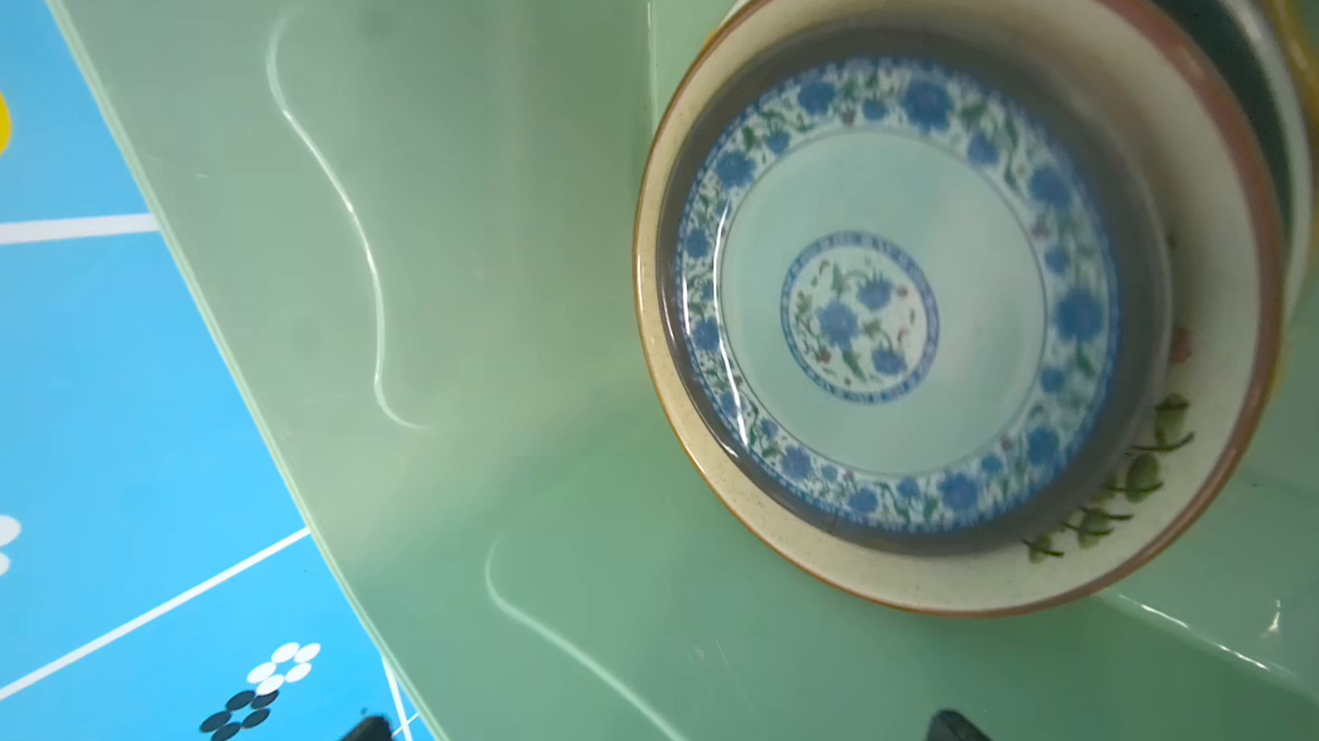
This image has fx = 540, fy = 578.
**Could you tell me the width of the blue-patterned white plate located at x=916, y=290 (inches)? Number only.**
5.7

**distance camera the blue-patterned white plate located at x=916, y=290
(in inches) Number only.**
6.4

